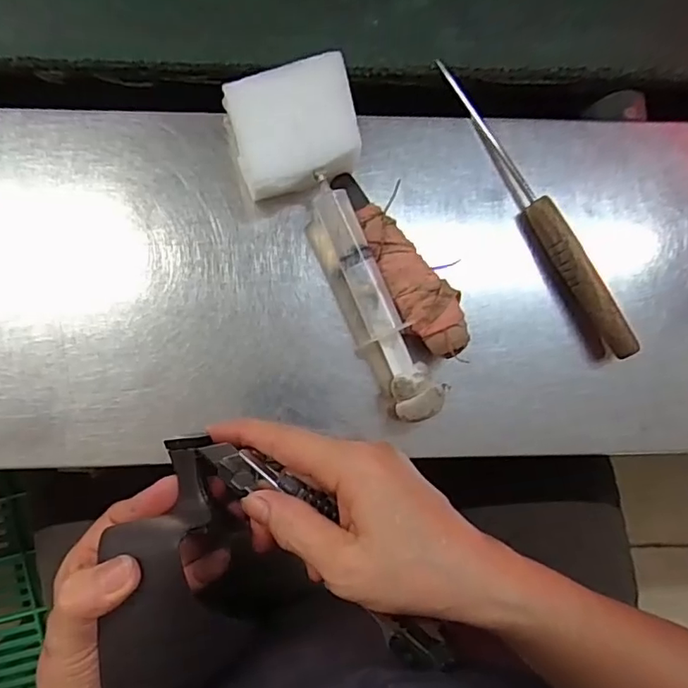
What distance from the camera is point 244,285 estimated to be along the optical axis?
0.996 ft

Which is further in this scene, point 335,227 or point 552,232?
point 552,232

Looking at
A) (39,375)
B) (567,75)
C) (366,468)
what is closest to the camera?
(366,468)

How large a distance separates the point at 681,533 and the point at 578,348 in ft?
3.79

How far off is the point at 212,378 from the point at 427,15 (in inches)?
10.45

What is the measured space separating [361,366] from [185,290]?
4.18 inches

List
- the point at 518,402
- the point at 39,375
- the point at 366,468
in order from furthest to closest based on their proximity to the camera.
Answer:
the point at 518,402, the point at 39,375, the point at 366,468

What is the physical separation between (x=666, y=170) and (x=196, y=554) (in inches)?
14.11

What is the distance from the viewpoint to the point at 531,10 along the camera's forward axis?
0.39m

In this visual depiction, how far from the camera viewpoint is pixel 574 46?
39.0 cm

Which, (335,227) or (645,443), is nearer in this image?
(335,227)

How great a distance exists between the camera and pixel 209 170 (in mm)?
314

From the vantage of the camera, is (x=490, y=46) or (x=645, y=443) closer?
(x=645, y=443)

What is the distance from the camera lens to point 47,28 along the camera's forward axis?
0.33m

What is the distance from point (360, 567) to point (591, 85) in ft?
1.11

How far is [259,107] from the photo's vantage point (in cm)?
29.2

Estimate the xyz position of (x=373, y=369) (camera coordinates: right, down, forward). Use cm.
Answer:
(1.5, 1.6, 30.6)

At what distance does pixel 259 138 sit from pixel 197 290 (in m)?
0.08

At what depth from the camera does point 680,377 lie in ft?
1.12

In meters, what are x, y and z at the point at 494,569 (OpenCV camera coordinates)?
(0.065, 0.099, 0.231)

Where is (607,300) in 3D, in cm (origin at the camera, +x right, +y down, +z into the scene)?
(14.5, -2.1, 32.1)

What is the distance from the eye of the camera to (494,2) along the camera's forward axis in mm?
387

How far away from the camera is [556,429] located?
1.067 ft
